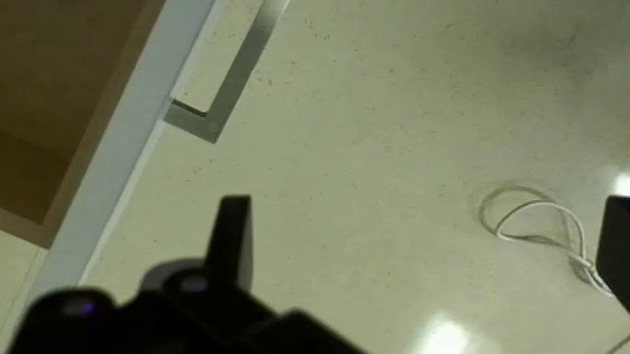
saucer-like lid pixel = saucer-like lid not found
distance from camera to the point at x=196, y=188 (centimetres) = 110.5
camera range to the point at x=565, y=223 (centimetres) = 119.4
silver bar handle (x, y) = x=260, y=25
